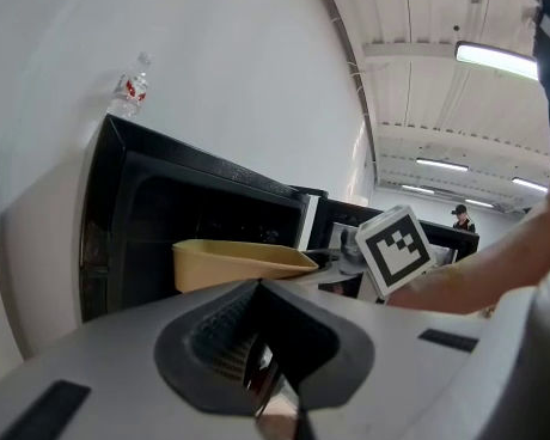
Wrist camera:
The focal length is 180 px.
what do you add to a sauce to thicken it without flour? A cornstarch slurry
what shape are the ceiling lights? They're long, narrow rectangles.
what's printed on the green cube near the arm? The cube is white, not green, and it has a black and white square marker on it.
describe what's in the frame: A wrist-view shot in a white-walled room shows a tan open-topped item at a black box-like unit, with a clear bottle, a marker cube, someone's arm and a person in the background.
Give the 3D distance separating the container seen at column 233, row 262 and the spot at column 130, row 109. Measure in inches. 15
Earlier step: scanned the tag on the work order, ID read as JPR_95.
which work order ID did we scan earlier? The scanned work order ID was JPR_95.
Checking: how far is the container seen at column 233, row 262 from my camera right now, in inches? 7
